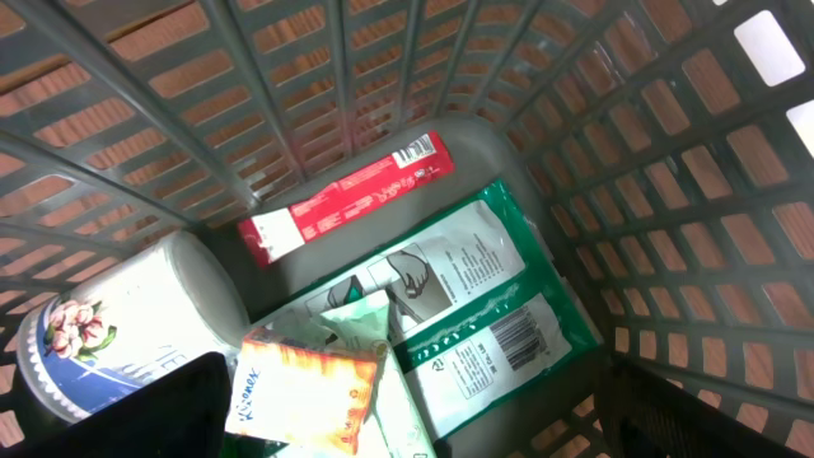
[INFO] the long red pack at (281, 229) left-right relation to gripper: left
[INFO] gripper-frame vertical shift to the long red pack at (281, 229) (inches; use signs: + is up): -2.0
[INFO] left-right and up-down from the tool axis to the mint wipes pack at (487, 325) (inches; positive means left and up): -2.2, -4.5
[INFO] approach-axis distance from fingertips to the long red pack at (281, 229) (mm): 181
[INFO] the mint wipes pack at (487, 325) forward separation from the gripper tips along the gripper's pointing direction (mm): 158
